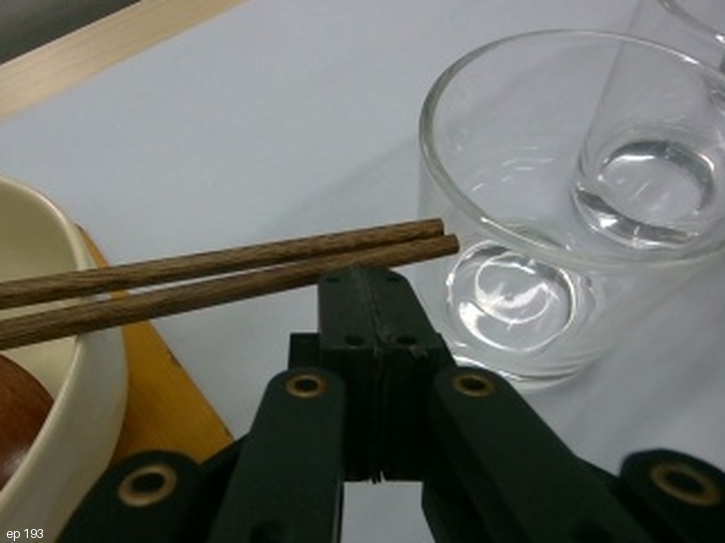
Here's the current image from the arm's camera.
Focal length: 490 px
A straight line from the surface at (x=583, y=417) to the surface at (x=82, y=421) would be 14.5 cm long.
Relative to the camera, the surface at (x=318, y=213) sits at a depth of 21.0 cm.
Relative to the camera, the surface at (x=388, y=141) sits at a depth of 23.3 cm.
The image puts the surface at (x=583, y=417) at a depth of 16.2 cm.
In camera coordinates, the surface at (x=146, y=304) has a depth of 9.0 cm.
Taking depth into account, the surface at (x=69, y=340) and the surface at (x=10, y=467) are 4.8 cm apart.
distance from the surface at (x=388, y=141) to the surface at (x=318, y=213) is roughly 5.3 cm
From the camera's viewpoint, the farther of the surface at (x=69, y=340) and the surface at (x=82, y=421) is the surface at (x=69, y=340).
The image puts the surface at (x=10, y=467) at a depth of 12.6 cm.
